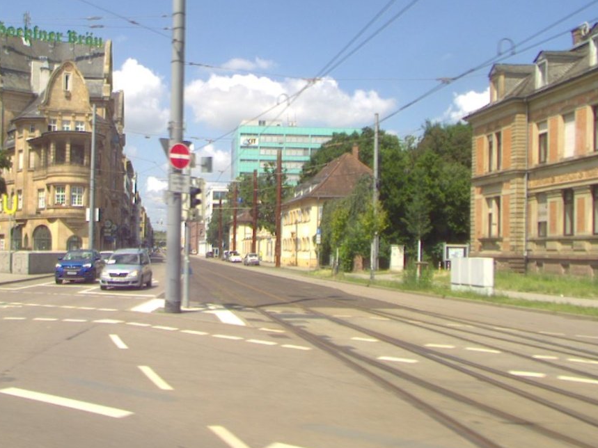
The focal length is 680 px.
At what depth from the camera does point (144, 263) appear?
87.7ft

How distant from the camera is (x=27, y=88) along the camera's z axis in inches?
2970

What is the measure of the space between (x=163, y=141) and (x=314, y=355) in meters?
7.81

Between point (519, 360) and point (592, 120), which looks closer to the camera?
point (519, 360)

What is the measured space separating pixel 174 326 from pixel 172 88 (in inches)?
241

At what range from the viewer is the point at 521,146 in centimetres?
4569

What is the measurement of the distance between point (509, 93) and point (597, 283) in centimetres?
1636

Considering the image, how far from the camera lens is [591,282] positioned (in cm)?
3374

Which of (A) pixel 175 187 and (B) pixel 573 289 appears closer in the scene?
(A) pixel 175 187

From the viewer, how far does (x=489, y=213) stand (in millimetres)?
49523

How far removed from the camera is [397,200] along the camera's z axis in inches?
2291

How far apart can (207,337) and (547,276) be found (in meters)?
29.8

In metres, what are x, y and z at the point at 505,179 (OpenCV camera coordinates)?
(12.77, -2.74, 46.93)

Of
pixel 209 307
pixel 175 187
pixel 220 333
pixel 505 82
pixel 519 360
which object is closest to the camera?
pixel 519 360

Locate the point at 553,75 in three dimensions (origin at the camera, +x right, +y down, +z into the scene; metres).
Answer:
(14.66, -8.46, 44.10)

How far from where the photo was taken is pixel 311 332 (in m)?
13.5

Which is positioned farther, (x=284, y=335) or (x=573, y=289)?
(x=573, y=289)

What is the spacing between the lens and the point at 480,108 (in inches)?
1992

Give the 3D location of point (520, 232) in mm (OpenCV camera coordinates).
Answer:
(13255, 511, 45485)

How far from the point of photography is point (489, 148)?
49.6 m

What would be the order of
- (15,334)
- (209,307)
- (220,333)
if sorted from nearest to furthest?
(15,334) < (220,333) < (209,307)

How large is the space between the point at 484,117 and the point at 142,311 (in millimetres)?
39240

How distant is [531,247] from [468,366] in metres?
36.6
